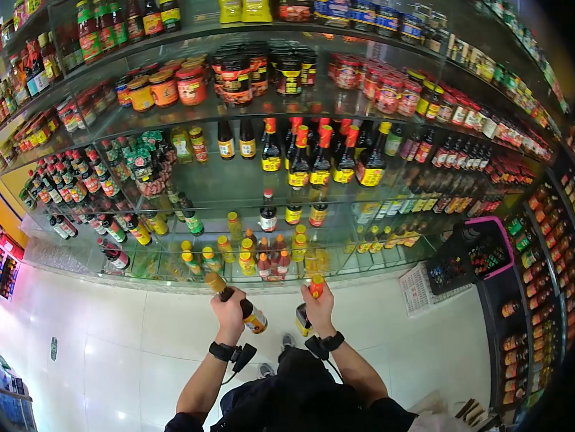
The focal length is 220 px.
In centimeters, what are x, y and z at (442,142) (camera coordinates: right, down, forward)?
(70.8, -30.8, 77.3)

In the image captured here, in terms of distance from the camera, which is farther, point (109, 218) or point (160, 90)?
point (109, 218)

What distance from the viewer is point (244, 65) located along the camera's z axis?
1.260ft

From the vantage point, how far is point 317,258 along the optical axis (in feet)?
4.634

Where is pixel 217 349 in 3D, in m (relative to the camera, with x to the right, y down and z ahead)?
(-0.131, 0.268, 0.365)

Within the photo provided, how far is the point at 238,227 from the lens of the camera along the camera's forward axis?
3.938ft

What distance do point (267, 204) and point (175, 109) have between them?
1.636 ft

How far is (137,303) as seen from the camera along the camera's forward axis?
4.095 ft

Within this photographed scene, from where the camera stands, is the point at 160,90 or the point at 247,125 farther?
the point at 247,125

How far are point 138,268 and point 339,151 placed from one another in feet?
4.756

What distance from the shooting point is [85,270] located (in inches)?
42.53

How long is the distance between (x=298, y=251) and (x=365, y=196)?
464mm

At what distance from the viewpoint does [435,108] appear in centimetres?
45.6

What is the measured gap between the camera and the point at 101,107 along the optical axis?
43.5 cm

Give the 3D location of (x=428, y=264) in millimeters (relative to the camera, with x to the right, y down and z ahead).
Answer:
(1017, 358, 1324)

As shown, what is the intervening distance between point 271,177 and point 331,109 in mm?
328

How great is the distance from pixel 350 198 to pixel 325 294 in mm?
523

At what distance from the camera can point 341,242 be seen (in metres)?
1.310

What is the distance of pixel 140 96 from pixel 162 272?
1.163 metres

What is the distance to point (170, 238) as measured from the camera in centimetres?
90.4
